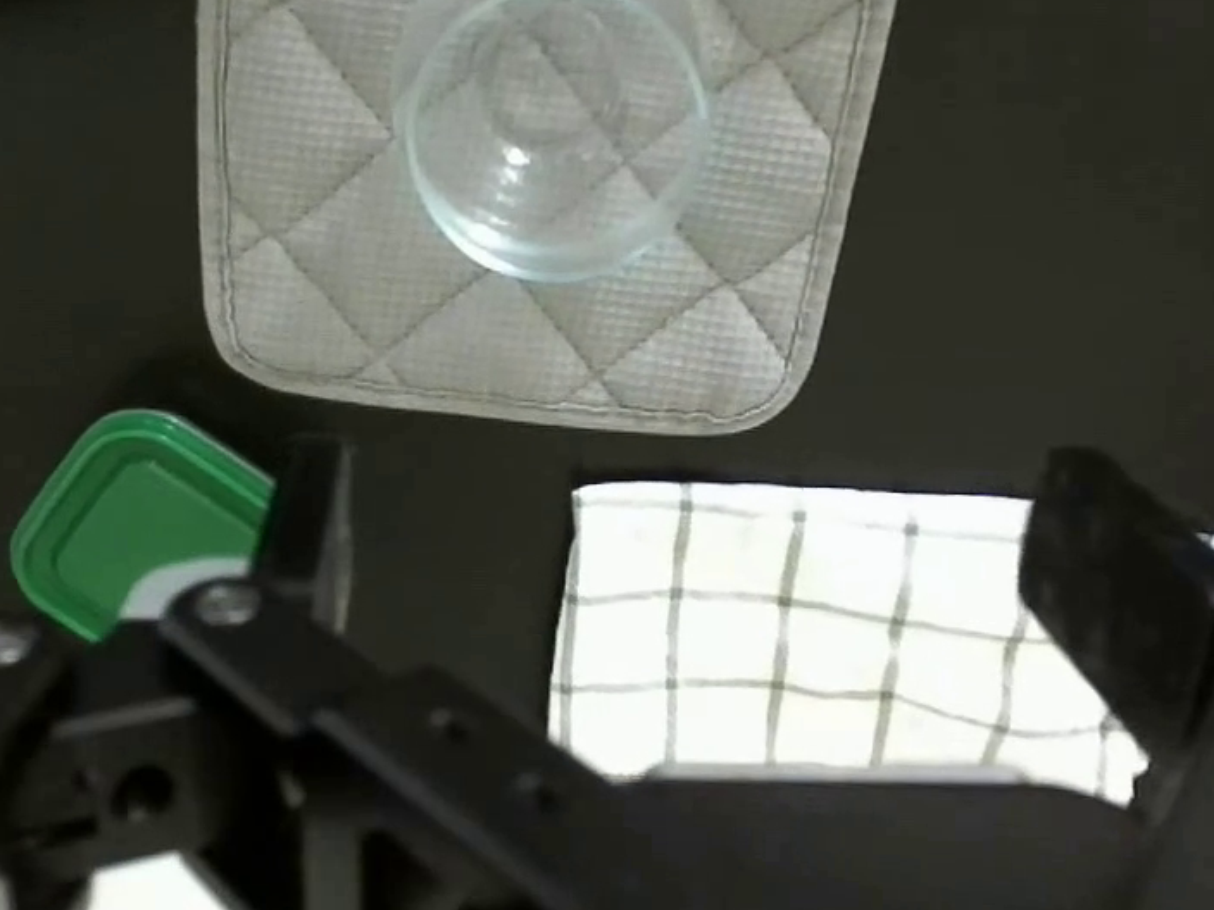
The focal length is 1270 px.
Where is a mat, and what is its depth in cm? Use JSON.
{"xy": [516, 355], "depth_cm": 43.5}
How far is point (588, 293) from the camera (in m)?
0.425
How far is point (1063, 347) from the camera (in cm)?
42.7
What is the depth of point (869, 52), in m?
0.390
